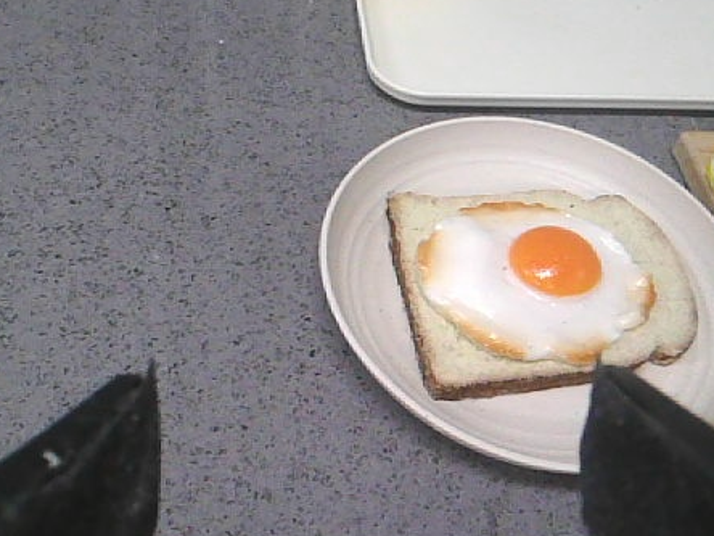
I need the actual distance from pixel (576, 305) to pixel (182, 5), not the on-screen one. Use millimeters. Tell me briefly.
The straight-line distance between pixel (576, 305) and pixel (182, 5) is 309 mm.
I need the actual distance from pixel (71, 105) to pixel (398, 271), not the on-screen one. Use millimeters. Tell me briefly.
The straight-line distance between pixel (71, 105) and pixel (398, 271) is 202 mm.
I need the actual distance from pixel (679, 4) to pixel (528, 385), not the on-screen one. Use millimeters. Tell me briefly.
The straight-line distance between pixel (679, 4) and pixel (528, 385) is 360 mm.
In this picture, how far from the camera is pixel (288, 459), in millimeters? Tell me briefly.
The range from the camera to pixel (288, 459) is 311 mm.
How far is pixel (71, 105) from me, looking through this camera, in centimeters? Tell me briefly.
Looking through the camera, pixel (71, 105) is about 42.3 cm away.
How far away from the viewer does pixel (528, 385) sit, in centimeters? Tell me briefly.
Seen from the camera, pixel (528, 385) lies at a depth of 33.1 cm.
